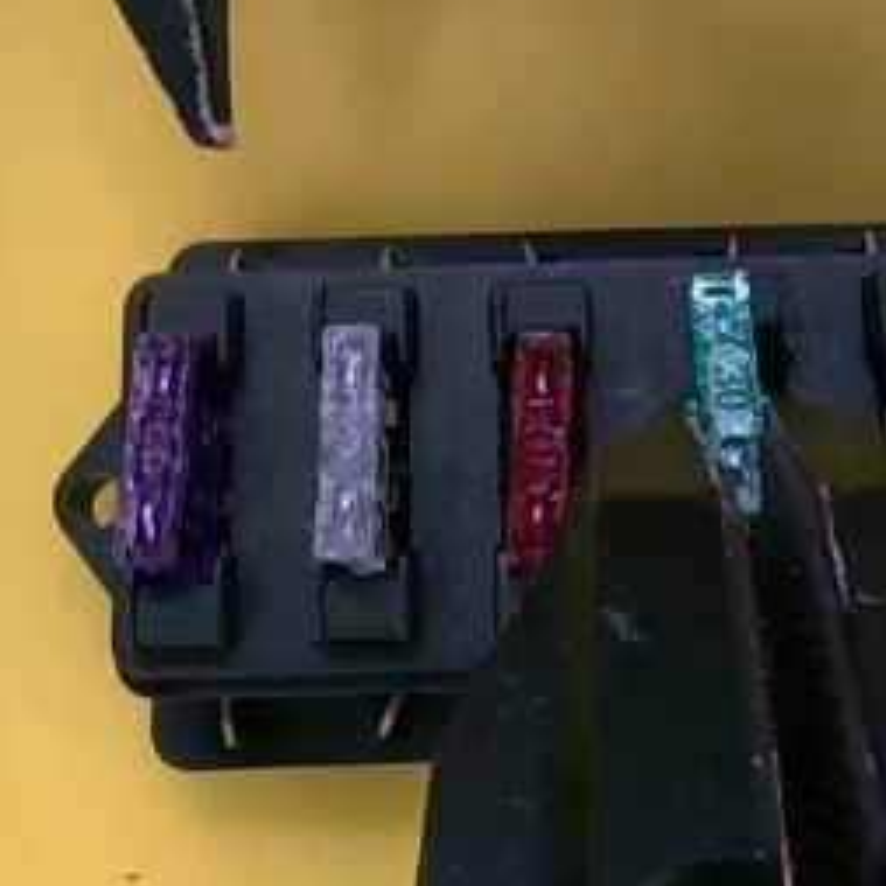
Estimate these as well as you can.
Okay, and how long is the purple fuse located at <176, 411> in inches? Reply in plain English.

At its longest, the purple fuse located at <176, 411> measures roughly 0.8 inches.

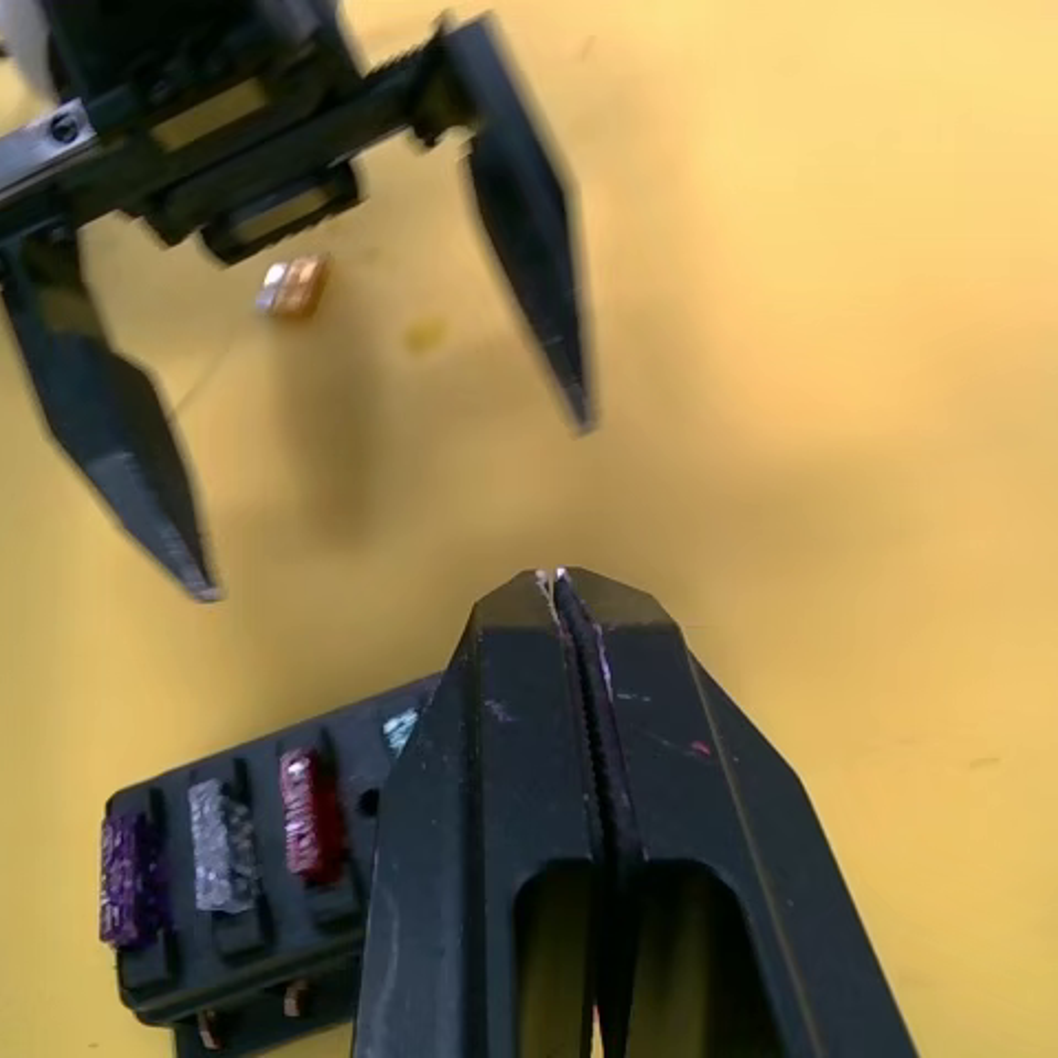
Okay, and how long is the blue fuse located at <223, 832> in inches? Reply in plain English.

At its longest, the blue fuse located at <223, 832> measures roughly 0.8 inches.

